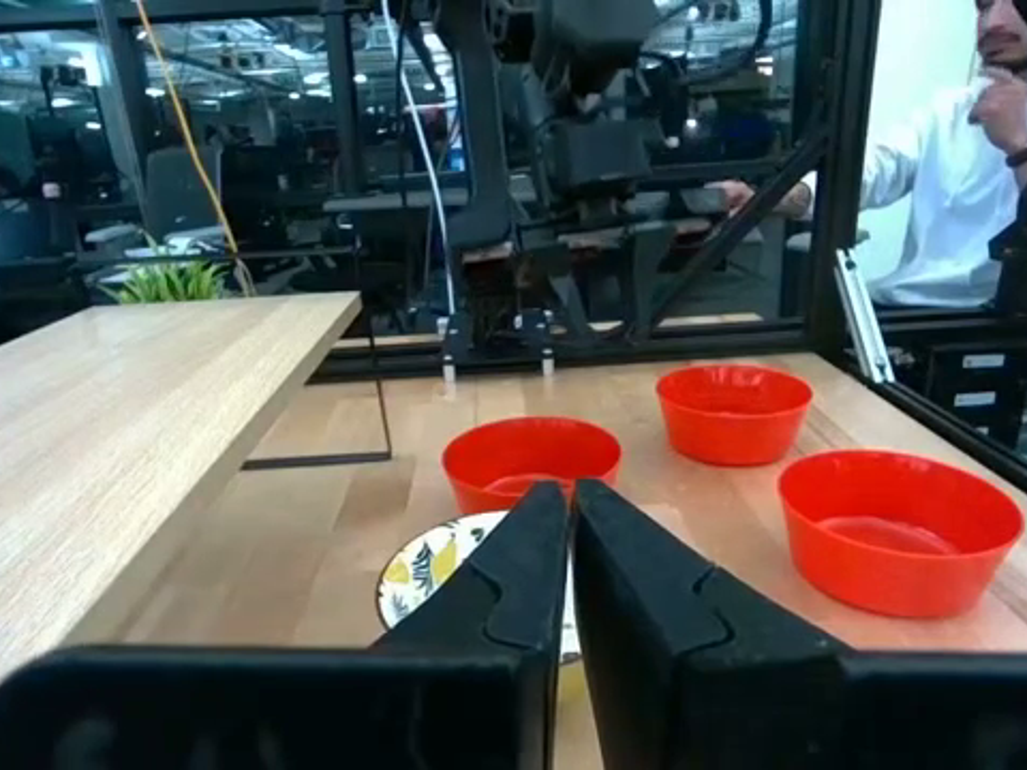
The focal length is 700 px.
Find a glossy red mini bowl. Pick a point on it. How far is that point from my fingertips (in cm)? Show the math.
Where the fingertips would meet: at (569, 512), depth: about 11.0 cm
Glossy red mini bowl: at (514, 452), depth: about 50.6 cm
Ahead = object depth - fingertip depth = 50.6 - 11.0 = 39.6 cm
Right of the fingertips: about -0.3 cm
Down from the fingertips: about 2.5 cm
Straight-line distance = sqrt(ahead^2 + right^2 + down^2) = sqrt(39.6^2 + (-0.3)^2 + 2.5^2) = 39.7 cm
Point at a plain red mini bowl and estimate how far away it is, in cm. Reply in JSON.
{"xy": [906, 527], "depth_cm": 42.6}
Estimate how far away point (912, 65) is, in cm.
139.7
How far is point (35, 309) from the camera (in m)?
2.075
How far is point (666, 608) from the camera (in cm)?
6.5
